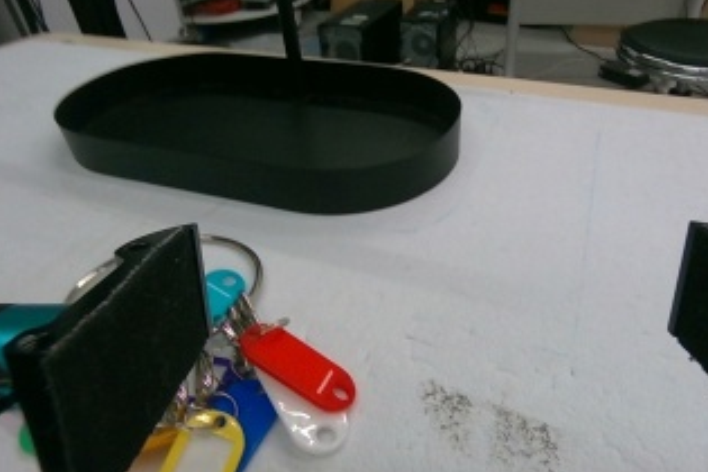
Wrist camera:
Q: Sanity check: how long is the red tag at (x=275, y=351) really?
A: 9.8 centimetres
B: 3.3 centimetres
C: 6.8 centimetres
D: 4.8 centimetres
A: D: 4.8 centimetres
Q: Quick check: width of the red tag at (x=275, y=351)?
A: 1.7 centimetres
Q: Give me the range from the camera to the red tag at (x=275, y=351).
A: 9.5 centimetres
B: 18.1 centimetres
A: B: 18.1 centimetres
